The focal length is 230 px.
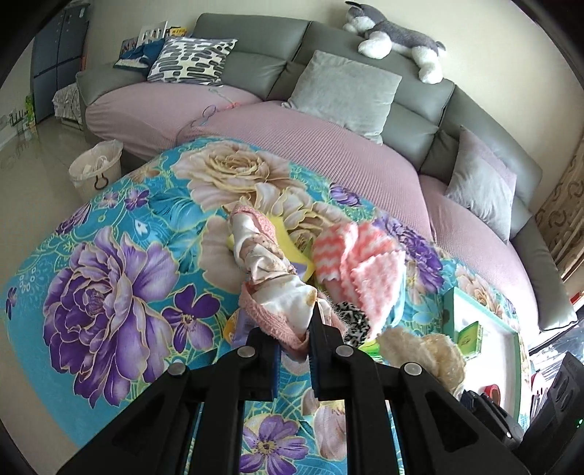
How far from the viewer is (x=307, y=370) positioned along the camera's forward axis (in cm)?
21.9

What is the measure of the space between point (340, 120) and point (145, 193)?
2.306 feet

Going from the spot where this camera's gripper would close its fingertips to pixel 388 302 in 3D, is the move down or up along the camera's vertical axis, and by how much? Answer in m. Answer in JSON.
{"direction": "down", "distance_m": 0.021}

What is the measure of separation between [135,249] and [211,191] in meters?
0.147

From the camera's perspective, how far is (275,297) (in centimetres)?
9.1

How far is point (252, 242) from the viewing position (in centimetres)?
9.8

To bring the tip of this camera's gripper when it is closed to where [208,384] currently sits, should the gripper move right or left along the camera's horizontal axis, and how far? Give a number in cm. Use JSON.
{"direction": "left", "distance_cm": 2.8}

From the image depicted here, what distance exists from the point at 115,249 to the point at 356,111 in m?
0.845

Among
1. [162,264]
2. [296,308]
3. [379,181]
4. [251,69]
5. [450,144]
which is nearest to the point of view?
[296,308]

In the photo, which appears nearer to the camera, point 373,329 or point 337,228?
point 373,329

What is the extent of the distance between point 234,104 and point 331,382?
3.058 ft

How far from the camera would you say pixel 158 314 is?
20.4 centimetres

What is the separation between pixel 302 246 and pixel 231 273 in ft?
0.357

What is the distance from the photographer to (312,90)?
27.28 inches

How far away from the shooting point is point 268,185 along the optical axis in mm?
378

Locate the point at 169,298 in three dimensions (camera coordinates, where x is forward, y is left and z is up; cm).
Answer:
(22.0, 13.5, -5.2)

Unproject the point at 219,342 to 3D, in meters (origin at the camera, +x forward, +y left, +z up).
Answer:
(0.209, 0.074, -0.093)

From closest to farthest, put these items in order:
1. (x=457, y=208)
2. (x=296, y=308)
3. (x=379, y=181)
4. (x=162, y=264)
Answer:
(x=296, y=308)
(x=162, y=264)
(x=379, y=181)
(x=457, y=208)

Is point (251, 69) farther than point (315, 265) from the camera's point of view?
Yes

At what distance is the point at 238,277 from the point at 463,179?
885 mm

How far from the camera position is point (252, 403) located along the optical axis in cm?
17.9

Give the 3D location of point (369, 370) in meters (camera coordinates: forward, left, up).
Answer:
(0.064, -0.026, -0.039)

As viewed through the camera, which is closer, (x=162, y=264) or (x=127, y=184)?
(x=162, y=264)

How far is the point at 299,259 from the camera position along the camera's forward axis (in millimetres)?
262

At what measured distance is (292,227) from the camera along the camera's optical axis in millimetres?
335

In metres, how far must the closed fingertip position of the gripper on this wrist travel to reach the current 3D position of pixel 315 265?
0.136

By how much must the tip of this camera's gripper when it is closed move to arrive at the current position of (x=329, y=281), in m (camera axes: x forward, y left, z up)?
(0.121, -0.044, 0.001)
